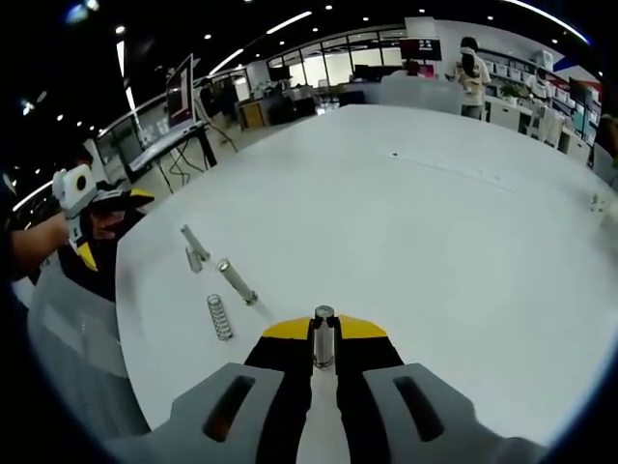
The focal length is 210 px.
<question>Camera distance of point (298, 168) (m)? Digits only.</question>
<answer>0.41</answer>
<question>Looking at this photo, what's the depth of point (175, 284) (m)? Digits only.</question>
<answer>0.22</answer>
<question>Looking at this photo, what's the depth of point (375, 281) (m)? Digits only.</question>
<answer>0.18</answer>
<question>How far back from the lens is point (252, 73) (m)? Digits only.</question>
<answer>4.37</answer>
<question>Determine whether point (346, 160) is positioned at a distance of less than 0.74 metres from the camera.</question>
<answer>yes</answer>
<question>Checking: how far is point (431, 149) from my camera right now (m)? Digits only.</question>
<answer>0.38</answer>
